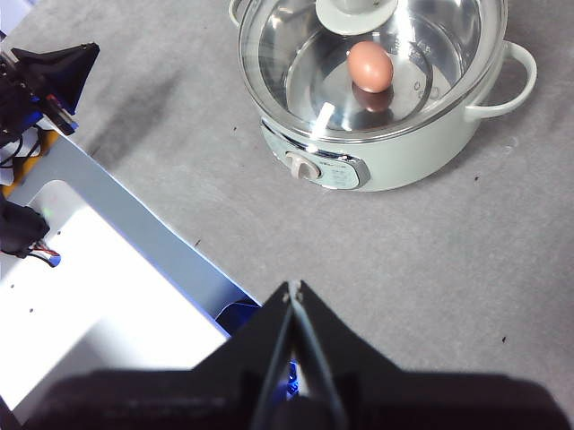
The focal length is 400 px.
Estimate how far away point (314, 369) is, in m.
0.091
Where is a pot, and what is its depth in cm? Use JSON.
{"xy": [395, 148], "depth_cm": 35.0}
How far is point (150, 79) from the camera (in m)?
0.597
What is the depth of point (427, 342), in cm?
40.3
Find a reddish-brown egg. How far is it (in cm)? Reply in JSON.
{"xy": [369, 65], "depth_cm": 42.3}
